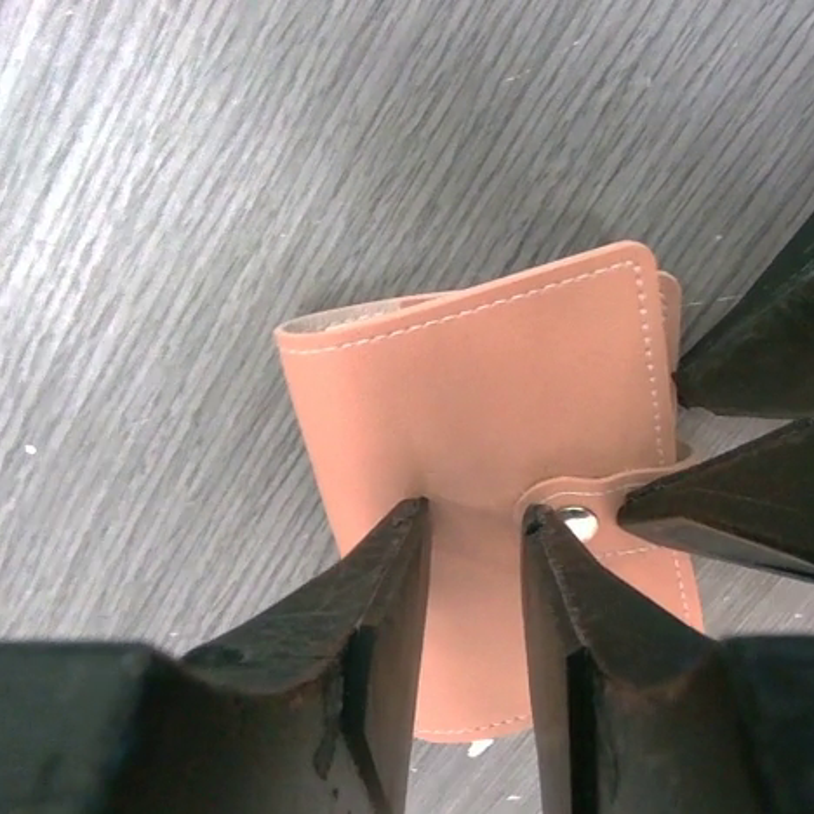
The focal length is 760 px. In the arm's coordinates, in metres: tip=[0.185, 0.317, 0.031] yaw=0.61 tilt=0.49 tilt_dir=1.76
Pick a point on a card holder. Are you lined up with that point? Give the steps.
Card holder: at (480, 395)
Going straight down, the gripper lands at: (469, 517)
Offset right in the picture ≈ 0.002 m
Offset up in the picture ≈ 0.027 m
Picture right, in the arm's axes = (cos(yaw), sin(yaw)) = (cos(0.61), sin(0.61)) = (0.820, 0.573)
Picture up, in the arm's axes = (-sin(yaw), cos(yaw)) = (-0.573, 0.820)
Move = offset right × picture right + offset up × picture up = 0.002 × (0.820, 0.573) + 0.027 × (-0.573, 0.820) = (-0.014, 0.023) m
Target = tip + move = (0.185, 0.317) + (-0.014, 0.023) = (0.171, 0.340) m
Length of the move = √((-0.014)² + 0.023²) = 0.027 m
Lined up (within 0.02 m)? 0.027 ≥ 0.02, so no
